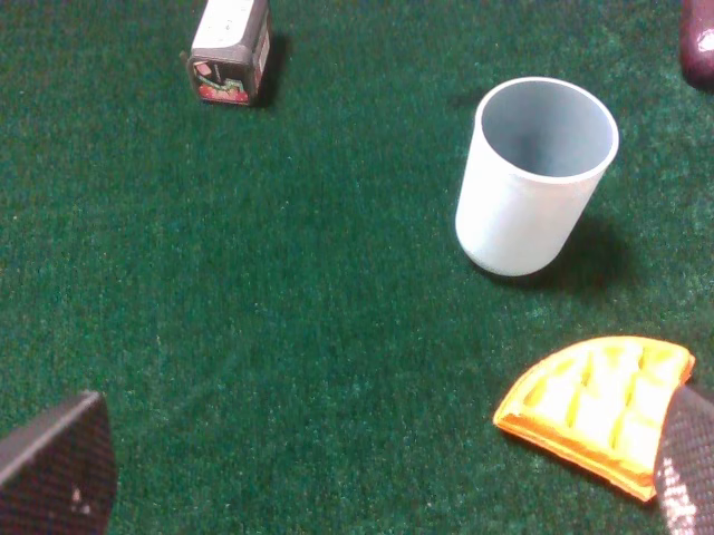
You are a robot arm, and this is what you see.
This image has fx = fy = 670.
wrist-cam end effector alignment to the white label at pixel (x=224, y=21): 9.6cm left, 5.0cm up
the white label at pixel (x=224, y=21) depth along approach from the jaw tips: 39.7cm
